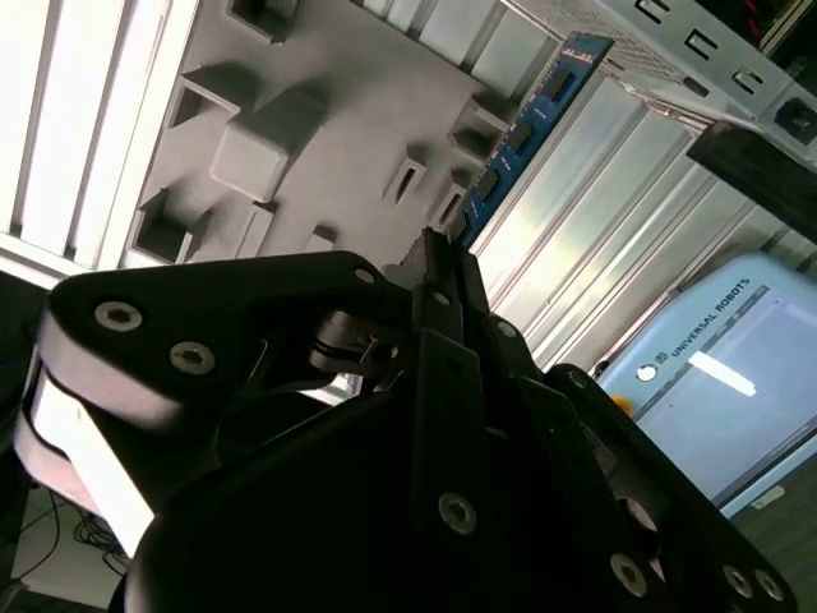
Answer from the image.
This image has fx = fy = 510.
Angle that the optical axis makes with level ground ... 57 degrees
